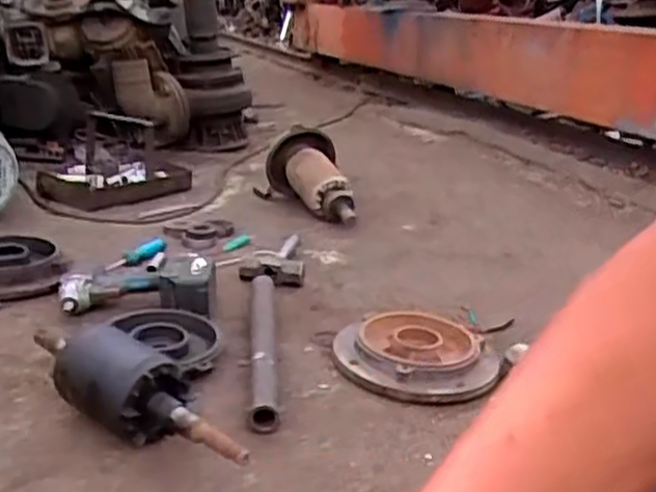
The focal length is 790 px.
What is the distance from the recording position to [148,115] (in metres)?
2.267

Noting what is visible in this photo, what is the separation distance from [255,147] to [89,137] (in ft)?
1.562

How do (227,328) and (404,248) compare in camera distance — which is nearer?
(227,328)

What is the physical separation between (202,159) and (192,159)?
0.120 ft

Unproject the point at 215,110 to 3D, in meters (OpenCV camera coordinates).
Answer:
(-0.323, -0.388, 2.251)

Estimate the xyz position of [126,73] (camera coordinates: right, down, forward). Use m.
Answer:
(-0.582, -0.498, 2.268)

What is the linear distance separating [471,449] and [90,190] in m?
1.591

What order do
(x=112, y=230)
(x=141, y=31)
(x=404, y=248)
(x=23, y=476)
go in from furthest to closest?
(x=141, y=31)
(x=112, y=230)
(x=404, y=248)
(x=23, y=476)

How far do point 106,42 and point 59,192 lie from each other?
66.2cm

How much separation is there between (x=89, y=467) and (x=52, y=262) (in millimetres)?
563

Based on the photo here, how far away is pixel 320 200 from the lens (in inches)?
67.35

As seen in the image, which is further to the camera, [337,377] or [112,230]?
[112,230]

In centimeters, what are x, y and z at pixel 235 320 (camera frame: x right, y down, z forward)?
(-15.0, 11.9, 126.5)

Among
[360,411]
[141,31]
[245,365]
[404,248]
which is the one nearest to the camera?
[360,411]

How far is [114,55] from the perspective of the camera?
225.3 cm

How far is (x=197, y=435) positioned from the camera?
87.8cm

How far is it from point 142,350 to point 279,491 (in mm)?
241

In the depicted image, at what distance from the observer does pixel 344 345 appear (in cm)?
117.3

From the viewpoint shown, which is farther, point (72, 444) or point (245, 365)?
point (245, 365)

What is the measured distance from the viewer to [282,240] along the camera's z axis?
1634 mm

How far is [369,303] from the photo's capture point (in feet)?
4.445

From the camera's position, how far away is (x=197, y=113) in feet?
7.297

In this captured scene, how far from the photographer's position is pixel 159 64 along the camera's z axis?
88.30 inches
